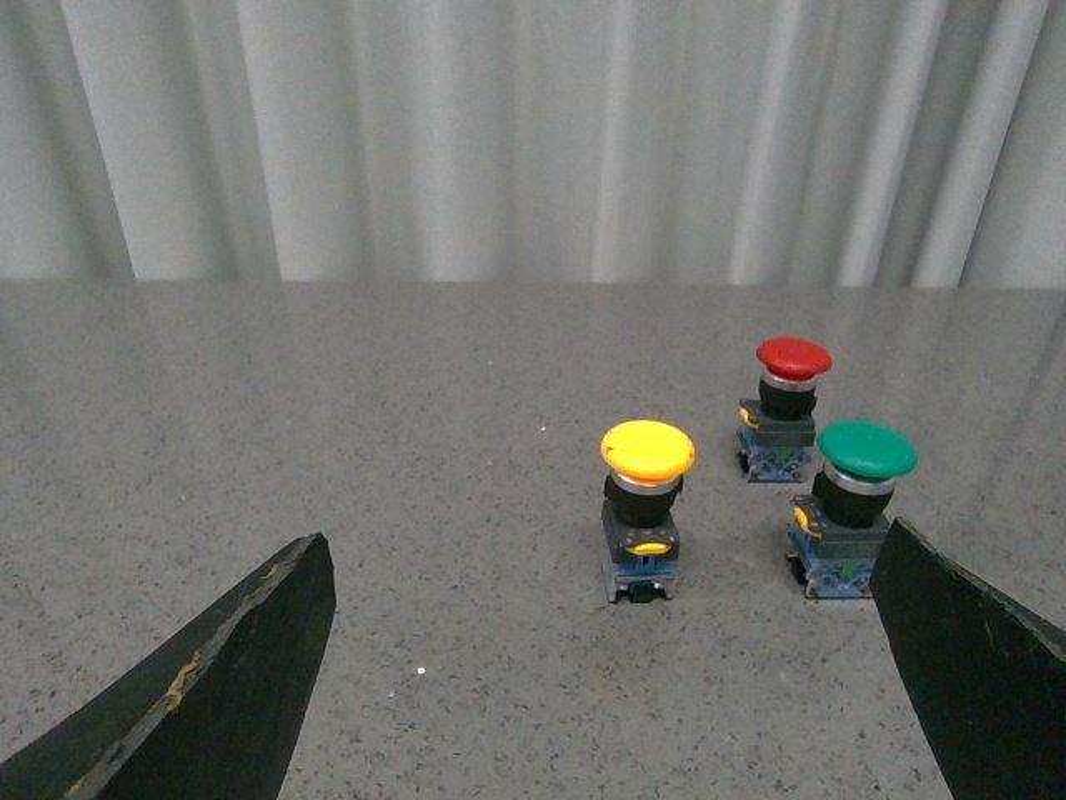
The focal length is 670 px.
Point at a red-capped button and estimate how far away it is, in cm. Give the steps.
Location: (793, 359)
Edges: (760, 359), (830, 359)
Size in pixels = 830 - 760 = 70 px
Actual size: about 3.6 cm
Depth = focal length * actual size / size in pixels = 670 * 3.6 / 70 = 34.5 cm
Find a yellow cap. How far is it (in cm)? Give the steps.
Location: (650, 450)
Edges: (602, 451), (695, 451)
Size in pixels = 695 - 602 = 93 px
Actual size: about 3.8 cm
Depth = focal length * actual size / size in pixels = 670 * 3.8 / 93 = 27.4 cm
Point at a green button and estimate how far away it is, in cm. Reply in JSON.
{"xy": [863, 449], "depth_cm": 27.4}
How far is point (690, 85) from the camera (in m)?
0.606
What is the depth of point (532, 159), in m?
0.635
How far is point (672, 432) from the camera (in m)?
0.283
